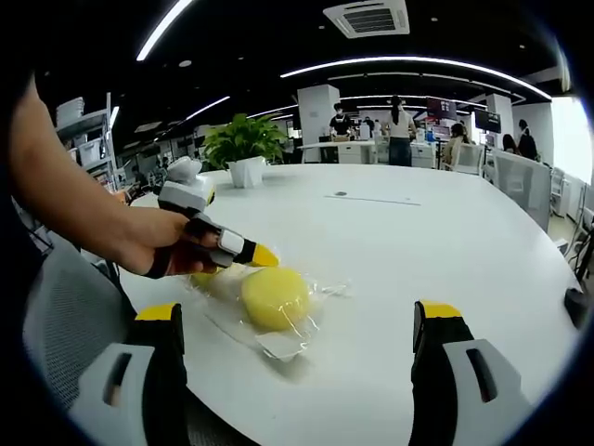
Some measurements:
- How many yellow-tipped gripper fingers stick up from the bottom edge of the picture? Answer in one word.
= Two
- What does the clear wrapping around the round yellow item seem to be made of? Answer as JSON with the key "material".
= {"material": "plastic"}
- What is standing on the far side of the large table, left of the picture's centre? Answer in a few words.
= A leafy green potted plant
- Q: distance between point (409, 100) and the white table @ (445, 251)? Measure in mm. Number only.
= 6764
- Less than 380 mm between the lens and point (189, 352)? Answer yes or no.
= Yes.
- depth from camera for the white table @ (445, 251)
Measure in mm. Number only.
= 271
